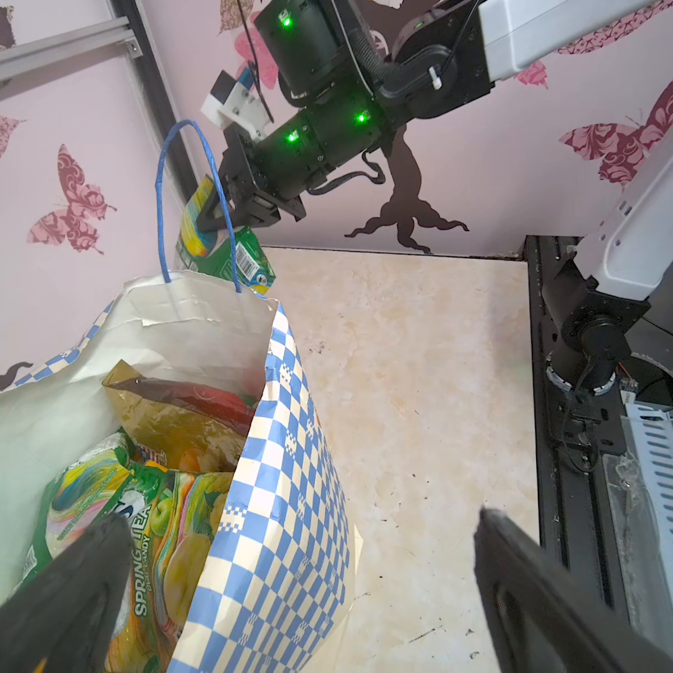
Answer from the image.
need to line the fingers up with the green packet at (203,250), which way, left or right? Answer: left
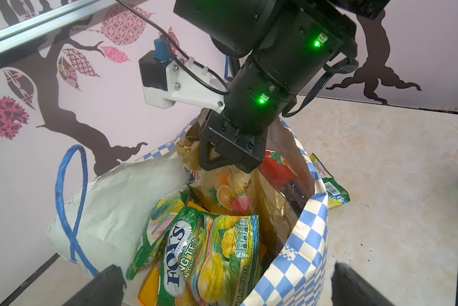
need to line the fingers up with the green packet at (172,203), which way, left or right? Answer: left
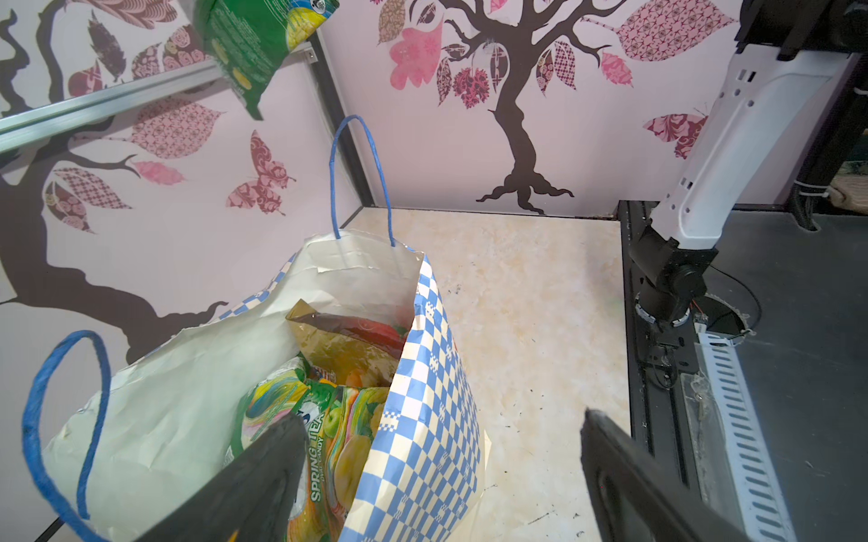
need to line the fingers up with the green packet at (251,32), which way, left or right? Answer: left
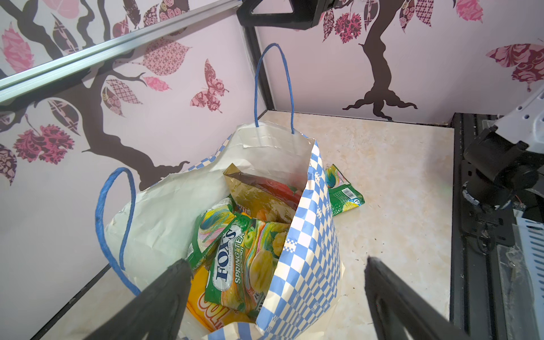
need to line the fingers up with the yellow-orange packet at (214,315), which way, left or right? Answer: left
